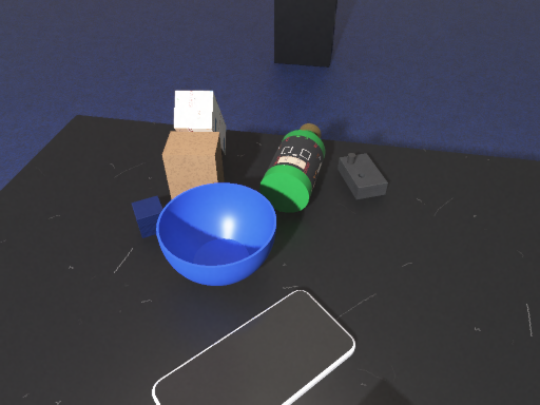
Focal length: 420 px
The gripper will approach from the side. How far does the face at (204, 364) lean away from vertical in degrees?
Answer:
Around 90°.
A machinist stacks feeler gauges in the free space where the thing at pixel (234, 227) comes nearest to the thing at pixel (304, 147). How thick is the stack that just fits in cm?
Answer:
Around 3.9 centimeters.
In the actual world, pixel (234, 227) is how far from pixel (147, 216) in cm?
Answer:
Around 9.3 centimeters.
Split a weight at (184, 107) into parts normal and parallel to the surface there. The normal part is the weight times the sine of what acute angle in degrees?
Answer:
Around 50°.
